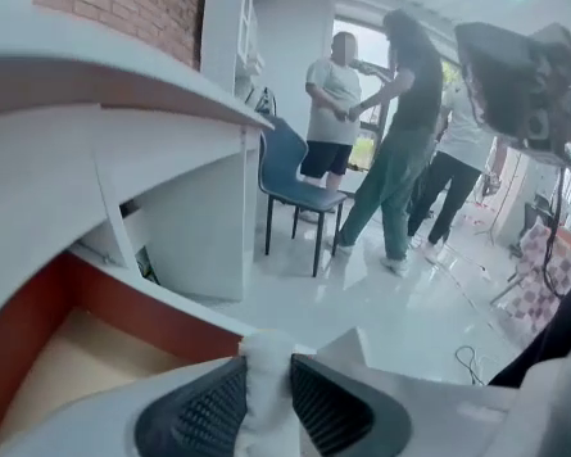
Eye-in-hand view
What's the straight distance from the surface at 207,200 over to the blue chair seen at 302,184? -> 701 mm
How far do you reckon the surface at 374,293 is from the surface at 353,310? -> Around 223 mm.
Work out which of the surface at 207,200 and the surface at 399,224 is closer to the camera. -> The surface at 207,200, by the look of it.
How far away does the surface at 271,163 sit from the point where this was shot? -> Around 1157 mm.
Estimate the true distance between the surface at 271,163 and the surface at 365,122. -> They're about 2323 mm apart.
